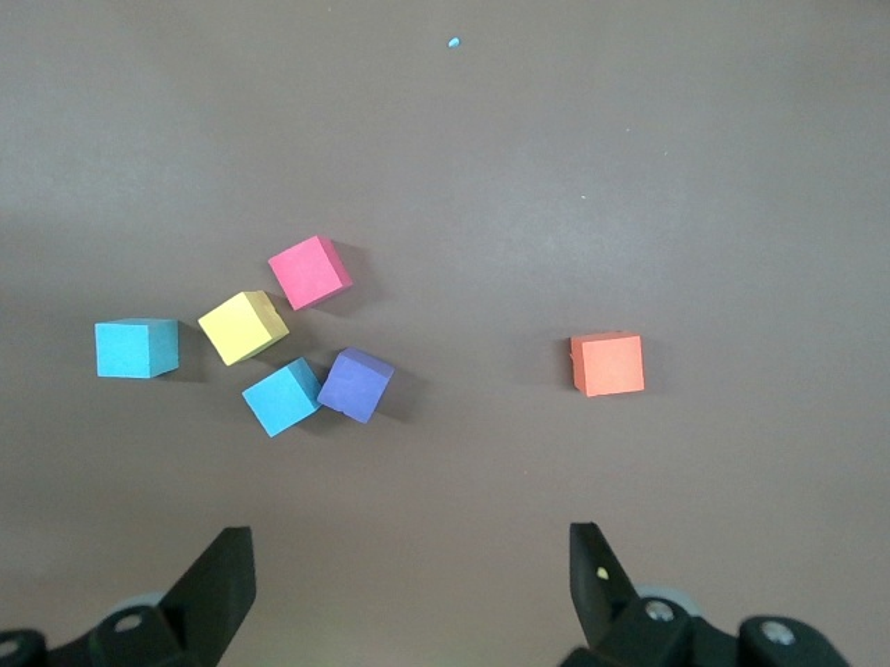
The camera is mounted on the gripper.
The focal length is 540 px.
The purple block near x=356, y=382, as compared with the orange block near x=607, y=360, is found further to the left in the image.
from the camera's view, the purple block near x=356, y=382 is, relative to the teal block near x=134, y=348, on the right.
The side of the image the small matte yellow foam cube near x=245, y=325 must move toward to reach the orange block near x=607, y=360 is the right.
